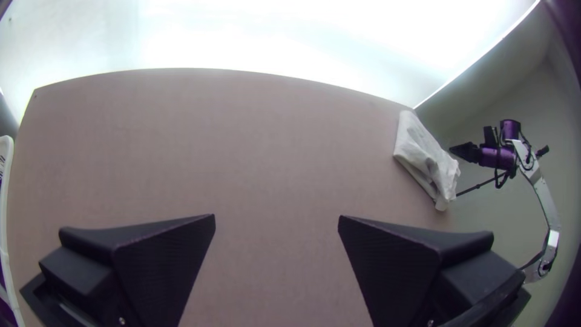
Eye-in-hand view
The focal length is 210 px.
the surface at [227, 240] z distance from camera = 272 mm.
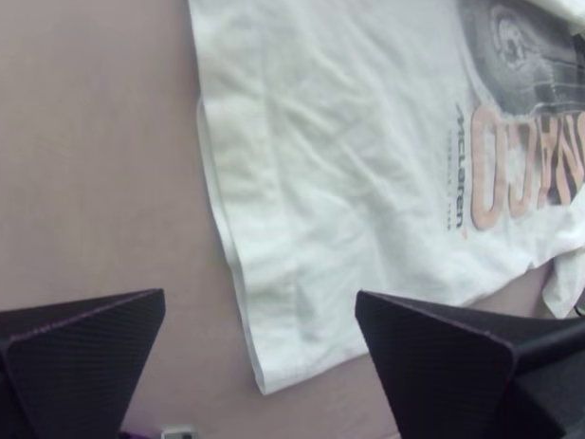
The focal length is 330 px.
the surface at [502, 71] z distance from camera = 210 mm.
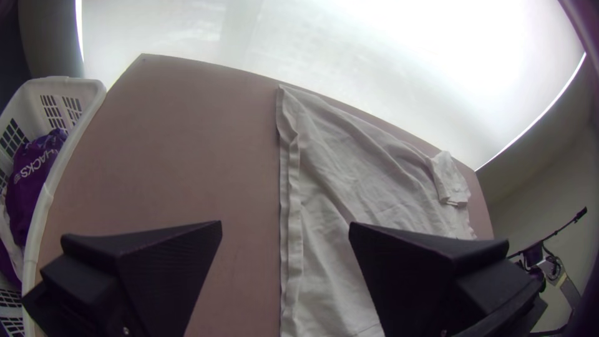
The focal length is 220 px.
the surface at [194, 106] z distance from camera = 328 mm.
